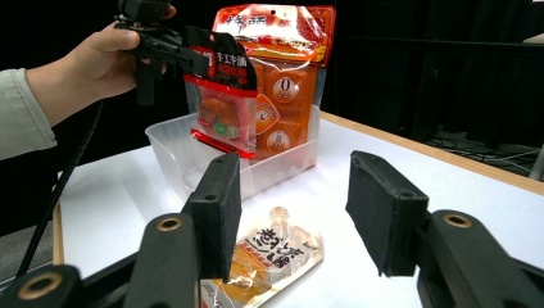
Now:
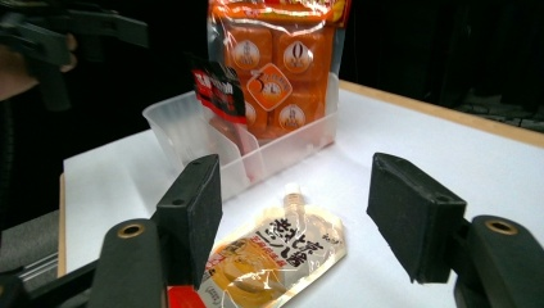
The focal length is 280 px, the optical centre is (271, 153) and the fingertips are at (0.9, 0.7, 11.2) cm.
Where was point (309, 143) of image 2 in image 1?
[293, 164]
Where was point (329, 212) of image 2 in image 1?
[308, 225]
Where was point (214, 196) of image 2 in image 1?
[236, 194]
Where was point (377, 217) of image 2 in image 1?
[354, 213]
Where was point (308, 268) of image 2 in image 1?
[290, 269]
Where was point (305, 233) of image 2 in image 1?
[288, 241]
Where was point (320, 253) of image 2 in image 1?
[300, 257]
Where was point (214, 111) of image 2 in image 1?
[211, 132]
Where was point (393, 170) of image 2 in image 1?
[366, 167]
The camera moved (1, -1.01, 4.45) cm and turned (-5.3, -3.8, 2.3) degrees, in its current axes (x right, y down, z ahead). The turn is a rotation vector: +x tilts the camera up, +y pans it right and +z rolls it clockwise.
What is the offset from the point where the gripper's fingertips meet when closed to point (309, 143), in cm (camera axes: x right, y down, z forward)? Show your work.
Match in image 1: (293, 164)
Lens distortion: small
With the camera's turn undone = (293, 164) rotated by (5.3, 3.8, -2.3) degrees = (312, 137)
Shift in y = 137 - 143 = -6 px, too small to triangulate
Estimated depth ~ 36.5 cm
Right of the camera = (x - centre x) * depth / focal length = (309 - 271) * 36.5 / 280 = 5.0 cm
Down from the camera = (y - centre y) * depth / focal length = (143 - 153) * 36.5 / 280 = -1.3 cm
From the fingertips = (right, down, depth) - fingertips = (5.0, -1.3, 36.5) - (0.9, 0.7, 11.2) = (4.1, -2.0, 25.3) cm
If I closed now, would that point be between the fingertips? no
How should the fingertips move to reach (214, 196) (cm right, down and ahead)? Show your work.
Match in image 1: (236, 194)
Lens distortion: small
With the camera's turn undone = (236, 194) rotated by (5.3, 3.8, -2.3) degrees = (256, 169)
Shift in x = 256 - 214 = 42 px
Pixels from centre = 256 - 271 = -15 px
Depth = (focal length * move right - pixels from centre * move ahead) / shift = (280 * 1 - (-15) * 4.45) / 42 = (280 - (-66.75)) / 42 = 346.75 / 42 = 8.3 cm
Right of the camera = (x - centre x) * depth / focal length = (214 - 271) * 8.3 / 280 = -1.7 cm
Down from the camera = (y - centre y) * depth / focal length = (196 - 153) * 8.3 / 280 = 1.3 cm
From the fingertips = (right, down, depth) - fingertips = (-1.7, 1.3, 8.3) - (0.9, 0.7, 11.2) = (-2.6, 0.6, -2.9) cm
If I closed now, would that point be between the fingertips? maybe
